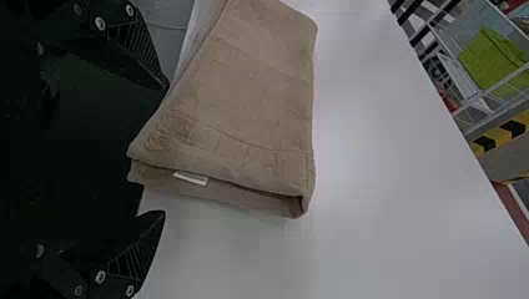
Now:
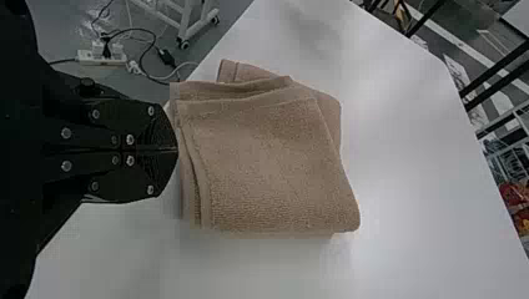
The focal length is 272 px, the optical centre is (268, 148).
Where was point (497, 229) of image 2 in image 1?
[421, 82]
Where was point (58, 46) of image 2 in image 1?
out of view
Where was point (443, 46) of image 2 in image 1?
out of view
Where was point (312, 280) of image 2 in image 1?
[321, 103]
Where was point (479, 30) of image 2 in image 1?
out of view
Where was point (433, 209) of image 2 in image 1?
[381, 71]
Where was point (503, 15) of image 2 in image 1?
out of view
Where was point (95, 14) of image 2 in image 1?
out of view
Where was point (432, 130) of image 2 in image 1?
[371, 25]
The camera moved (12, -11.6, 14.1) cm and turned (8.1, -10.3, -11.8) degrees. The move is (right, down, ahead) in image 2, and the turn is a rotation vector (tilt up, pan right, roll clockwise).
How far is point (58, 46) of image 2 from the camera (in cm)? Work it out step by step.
Match in image 1: out of view, so can't triangulate
Estimated depth ≈ 123.6 cm
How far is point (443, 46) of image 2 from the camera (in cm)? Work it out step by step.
Match in image 1: out of view, so can't triangulate
Estimated depth ≈ 410.5 cm
